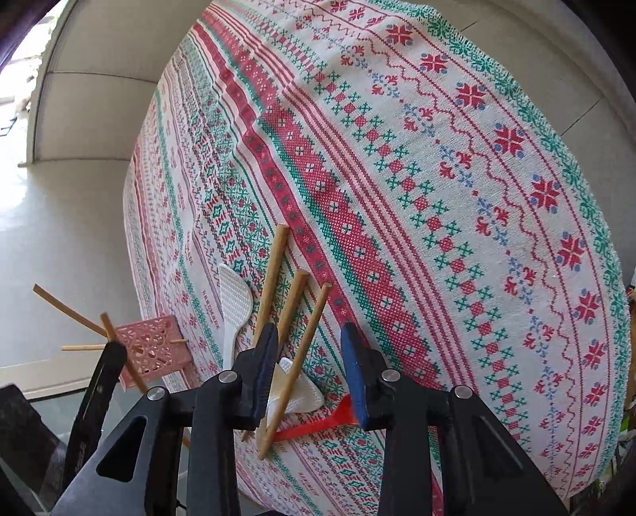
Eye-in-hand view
> Which one is deeper in the image, the spot at x=281, y=217 or the spot at x=411, y=298?
(A) the spot at x=411, y=298
(B) the spot at x=281, y=217
B
> Distance of the thin stick @ x=293, y=369 from the lens?
(A) 15.3cm
(B) 23.9cm
A
> What is the distance between the camera and the spot at x=356, y=121?
(A) 3.1cm
(B) 22.2cm
(C) 6.0cm
(D) 11.5cm
D
> Tell me the distance from the camera to the spot at x=288, y=440.
(A) 18.7cm
(B) 6.9cm
(C) 4.2cm
(D) 11.4cm
A
> What's the straight distance from the thin stick @ x=293, y=369 over to the spot at x=453, y=199?
(A) 13.8cm
(B) 7.2cm
A
> How far back from the lens is the spot at x=505, y=293?
(A) 16.2cm
(B) 8.4cm
B
